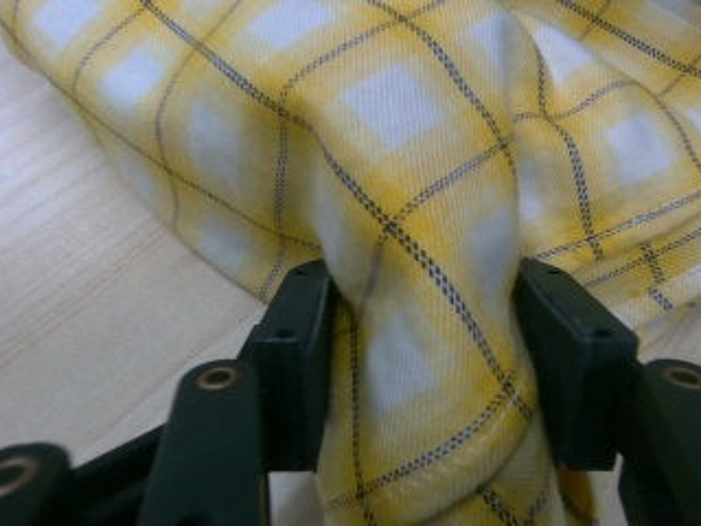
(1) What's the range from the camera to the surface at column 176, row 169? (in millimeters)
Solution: It's roughly 101 millimeters from the lens.
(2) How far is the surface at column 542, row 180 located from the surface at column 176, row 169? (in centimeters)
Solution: 7.6 centimeters
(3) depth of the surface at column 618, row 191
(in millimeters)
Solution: Depth: 98 millimeters.
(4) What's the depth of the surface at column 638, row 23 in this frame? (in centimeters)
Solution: It's about 14.1 centimeters away.
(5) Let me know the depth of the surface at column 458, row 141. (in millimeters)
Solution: Maybe 75 millimeters.
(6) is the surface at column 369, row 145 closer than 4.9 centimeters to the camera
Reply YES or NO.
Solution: NO.
